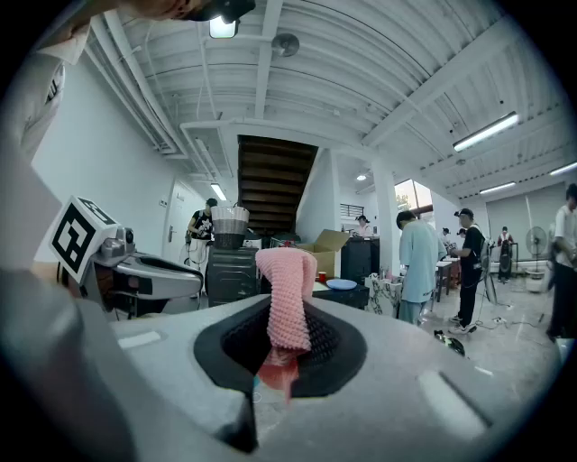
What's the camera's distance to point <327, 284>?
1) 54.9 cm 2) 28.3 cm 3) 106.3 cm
3
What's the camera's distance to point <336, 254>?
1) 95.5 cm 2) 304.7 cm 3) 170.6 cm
3
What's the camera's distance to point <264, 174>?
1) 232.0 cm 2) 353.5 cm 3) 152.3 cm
1
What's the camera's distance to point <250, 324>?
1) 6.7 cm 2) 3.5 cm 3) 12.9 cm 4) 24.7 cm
1
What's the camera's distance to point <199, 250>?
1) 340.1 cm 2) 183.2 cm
2
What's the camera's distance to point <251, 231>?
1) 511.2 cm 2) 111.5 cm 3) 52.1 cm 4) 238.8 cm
4
